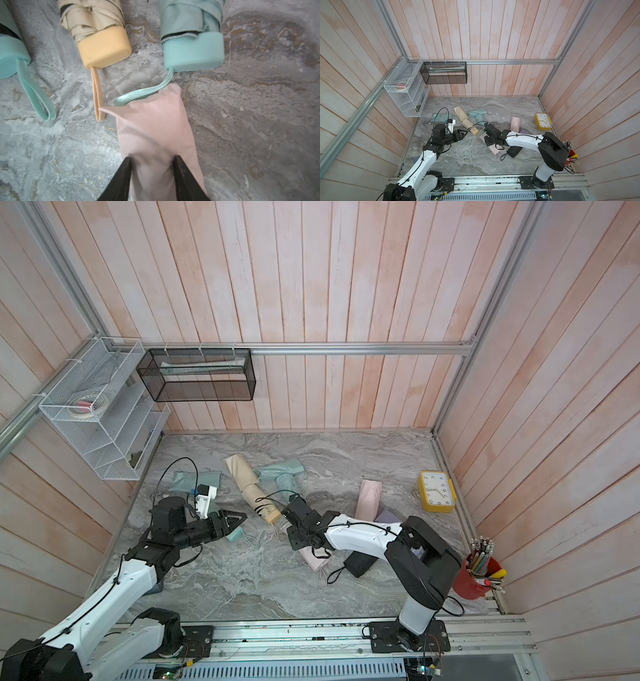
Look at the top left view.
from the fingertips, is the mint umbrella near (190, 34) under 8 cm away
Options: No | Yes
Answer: No
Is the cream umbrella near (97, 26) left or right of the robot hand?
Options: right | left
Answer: left
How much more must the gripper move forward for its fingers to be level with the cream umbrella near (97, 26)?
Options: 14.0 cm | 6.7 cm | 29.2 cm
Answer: 6.7 cm
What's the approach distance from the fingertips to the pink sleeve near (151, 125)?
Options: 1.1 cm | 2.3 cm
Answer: 1.1 cm
